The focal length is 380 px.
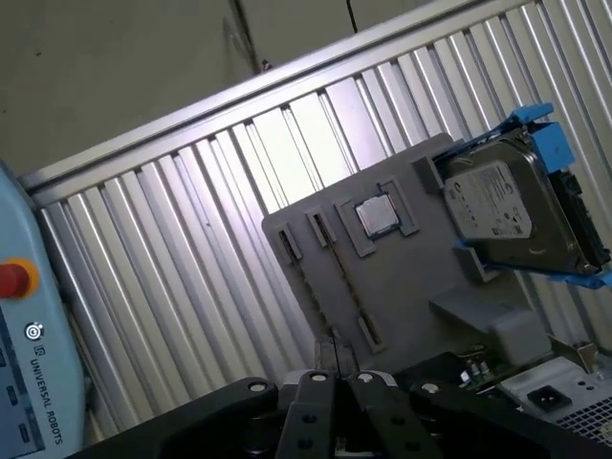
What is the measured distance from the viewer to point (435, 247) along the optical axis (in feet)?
1.211

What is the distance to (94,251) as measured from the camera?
0.371 metres

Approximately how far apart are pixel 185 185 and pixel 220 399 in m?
0.306

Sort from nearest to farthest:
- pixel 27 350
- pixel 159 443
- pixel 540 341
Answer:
pixel 159 443 → pixel 540 341 → pixel 27 350

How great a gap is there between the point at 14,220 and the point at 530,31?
1.712 ft

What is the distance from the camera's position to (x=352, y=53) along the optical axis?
37.5 cm

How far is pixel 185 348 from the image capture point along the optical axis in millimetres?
373

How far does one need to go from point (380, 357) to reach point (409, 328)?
1.59 inches

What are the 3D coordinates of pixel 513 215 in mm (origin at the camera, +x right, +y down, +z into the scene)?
(147, -13, 268)

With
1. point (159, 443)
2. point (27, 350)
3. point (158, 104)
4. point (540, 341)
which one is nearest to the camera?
point (159, 443)

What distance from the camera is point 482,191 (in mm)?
291

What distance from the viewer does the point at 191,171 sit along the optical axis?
1.222 ft

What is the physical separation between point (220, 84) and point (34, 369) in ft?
2.962

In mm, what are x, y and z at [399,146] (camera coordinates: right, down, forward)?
(92, -86, 374)

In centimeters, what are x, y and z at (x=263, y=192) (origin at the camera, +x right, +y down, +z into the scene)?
(-4.2, -4.0, 37.3)

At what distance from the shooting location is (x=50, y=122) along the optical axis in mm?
1093

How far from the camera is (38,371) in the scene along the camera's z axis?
1.093ft

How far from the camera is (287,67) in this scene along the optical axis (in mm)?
370

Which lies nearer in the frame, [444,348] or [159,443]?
[159,443]

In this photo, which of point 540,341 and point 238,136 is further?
point 238,136

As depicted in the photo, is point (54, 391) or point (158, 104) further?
point (158, 104)

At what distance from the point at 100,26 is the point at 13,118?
0.372m

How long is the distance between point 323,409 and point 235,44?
1167mm
